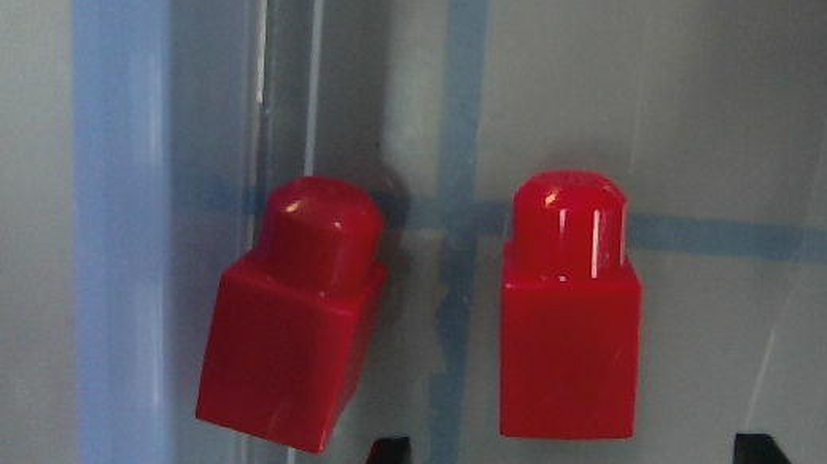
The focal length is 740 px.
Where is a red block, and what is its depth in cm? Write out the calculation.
Pixel: (298, 301)
Endpoints: (263, 438), (327, 181)
Size in the image = sqrt((327 - 263)**2 + (438 - 181)**2) = 265 px
Actual size ~ 5.9 cm
Distance = focal length * actual size / size in the image = 740 * 5.9 / 265 = 16.5 cm
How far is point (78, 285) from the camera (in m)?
0.124
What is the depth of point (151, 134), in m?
0.143
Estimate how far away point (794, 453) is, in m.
0.211
